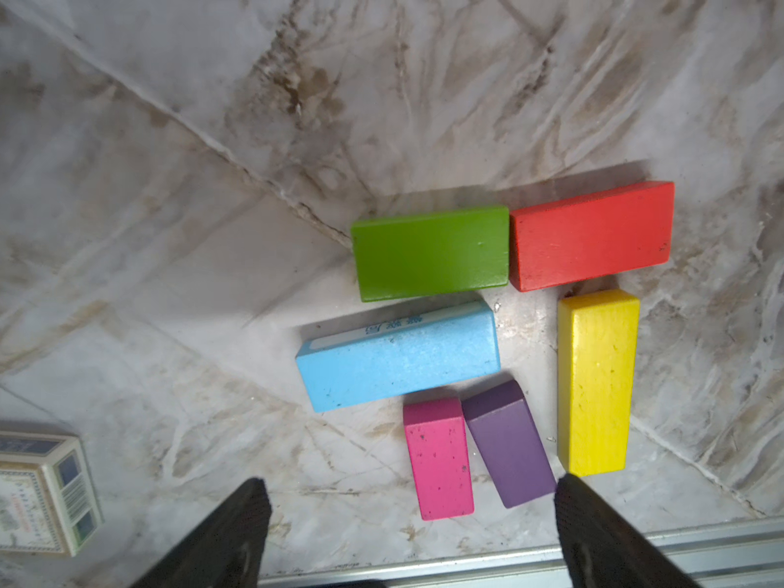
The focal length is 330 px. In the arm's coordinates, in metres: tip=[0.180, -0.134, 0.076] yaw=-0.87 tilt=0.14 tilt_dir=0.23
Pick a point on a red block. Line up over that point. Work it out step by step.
Red block: at (601, 233)
Spot straight below the gripper: (403, 382)
Gap right in the picture ≈ 0.077 m
Gap up in the picture ≈ 0.060 m
Picture right, in the arm's axes = (cos(yaw), sin(yaw)) = (cos(-0.87), sin(-0.87)) = (0.645, -0.764)
Picture up, in the arm's axes = (-sin(yaw), cos(yaw)) = (0.764, 0.645)
Move = gap right × picture right + gap up × picture up = 0.077 × (0.645, -0.764) + 0.060 × (0.764, 0.645) = (0.096, -0.020) m
New position = tip + move = (0.180, -0.134) + (0.096, -0.020) = (0.276, -0.154) m
Length of the move = √(0.096² + (-0.020)²) = 0.098 m
Lined up to begin with (within 0.02 m)? 0.098 ≥ 0.02, so no
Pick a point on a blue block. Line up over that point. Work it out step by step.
Blue block: at (438, 348)
Spot straight below the gripper: (403, 382)
Gap right in the picture ≈ 0.015 m
Gap up in the picture ≈ 0.015 m
Picture right, in the arm's axes = (cos(yaw), sin(yaw)) = (cos(-0.87), sin(-0.87)) = (0.645, -0.764)
Picture up, in the arm's axes = (-sin(yaw), cos(yaw)) = (0.764, 0.645)
Move = gap right × picture right + gap up × picture up = 0.015 × (0.645, -0.764) + 0.015 × (0.764, 0.645) = (0.021, -0.002) m
New position = tip + move = (0.180, -0.134) + (0.021, -0.002) = (0.201, -0.136) m
Length of the move = √(0.021² + (-0.002)²) = 0.021 m
Lined up to begin with (within 0.02 m)? 0.021 ≥ 0.02, so no
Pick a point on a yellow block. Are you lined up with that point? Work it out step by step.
Yellow block: at (599, 319)
Spot straight below the gripper: (403, 382)
Gap right in the picture ≈ 0.084 m
Gap up in the picture ≈ 0.026 m
Picture right, in the arm's axes = (cos(yaw), sin(yaw)) = (cos(-0.87), sin(-0.87)) = (0.645, -0.764)
Picture up, in the arm's axes = (-sin(yaw), cos(yaw)) = (0.764, 0.645)
Move = gap right × picture right + gap up × picture up = 0.084 × (0.645, -0.764) + 0.026 × (0.764, 0.645) = (0.074, -0.047) m
New position = tip + move = (0.180, -0.134) + (0.074, -0.047) = (0.254, -0.181) m
Length of the move = √(0.074² + (-0.047)²) = 0.088 m
Lined up (within 0.02 m)? 0.088 ≥ 0.02, so no
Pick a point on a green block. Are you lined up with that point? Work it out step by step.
Green block: at (445, 252)
Spot straight below the gripper: (403, 382)
Gap right in the picture ≈ 0.017 m
Gap up in the picture ≈ 0.054 m
Picture right, in the arm's axes = (cos(yaw), sin(yaw)) = (cos(-0.87), sin(-0.87)) = (0.645, -0.764)
Picture up, in the arm's axes = (-sin(yaw), cos(yaw)) = (0.764, 0.645)
Move = gap right × picture right + gap up × picture up = 0.017 × (0.645, -0.764) + 0.054 × (0.764, 0.645) = (0.052, 0.022) m
New position = tip + move = (0.180, -0.134) + (0.052, 0.022) = (0.232, -0.112) m
Length of the move = √(0.052² + 0.022²) = 0.056 m
Lined up (within 0.02 m)? 0.056 ≥ 0.02, so no
